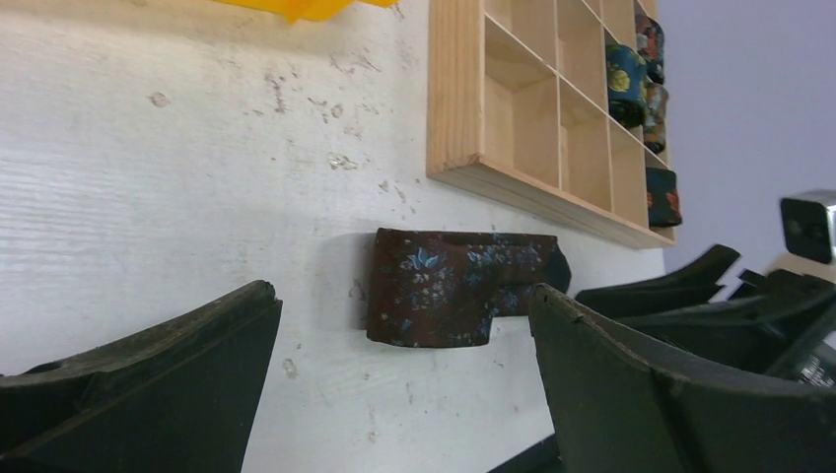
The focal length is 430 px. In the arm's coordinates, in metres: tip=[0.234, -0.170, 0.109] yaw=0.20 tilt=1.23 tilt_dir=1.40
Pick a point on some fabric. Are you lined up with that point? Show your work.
Fabric: at (625, 63)
Spot straight below the gripper: (264, 299)
Offset right in the image ~ 0.353 m
Offset up in the image ~ 0.267 m
Image right, in the arm's axes = (cos(yaw), sin(yaw)) = (cos(0.20), sin(0.20)) = (0.980, 0.199)
Image up, in the arm's axes = (-sin(yaw), cos(yaw)) = (-0.199, 0.980)
Move = offset right * image right + offset up * image up = 0.353 * (0.980, 0.199) + 0.267 * (-0.199, 0.980) = (0.293, 0.332) m
Target = tip + move = (0.234, -0.170) + (0.293, 0.332) = (0.527, 0.162) m
Length of the move = sqrt(0.293**2 + 0.332**2) = 0.443 m
Lined up (within 0.02 m)? 0.443 >= 0.02, so no
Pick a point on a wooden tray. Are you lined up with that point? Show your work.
Wooden tray: at (529, 147)
Spot straight below the gripper: (264, 299)
Offset right in the image ~ 0.225 m
Offset up in the image ~ 0.144 m
Image right, in the arm's axes = (cos(yaw), sin(yaw)) = (cos(0.20), sin(0.20)) = (0.980, 0.199)
Image up, in the arm's axes = (-sin(yaw), cos(yaw)) = (-0.199, 0.980)
Move = offset right * image right + offset up * image up = 0.225 * (0.980, 0.199) + 0.144 * (-0.199, 0.980) = (0.192, 0.186) m
Target = tip + move = (0.234, -0.170) + (0.192, 0.186) = (0.426, 0.016) m
Length of the move = sqrt(0.192**2 + 0.186**2) = 0.267 m
Lined up (within 0.02 m)? 0.267 >= 0.02, so no
